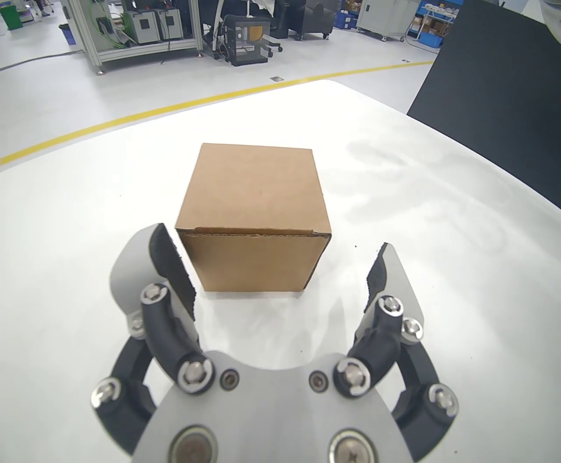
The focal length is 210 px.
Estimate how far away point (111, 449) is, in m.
0.110
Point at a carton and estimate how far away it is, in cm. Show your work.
Position in the image: (251, 223)
Endpoints: (177, 216), (329, 221)
Apparent span = sqrt((329 - 177)^2 + (221 - 216)^2) = 152 px
Actual span: about 8.3 cm
Depth = focal length * actual span / apparent span = 210 * 8.3 / 152 = 11.5 cm
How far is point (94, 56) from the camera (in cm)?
187.2
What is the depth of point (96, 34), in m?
1.801
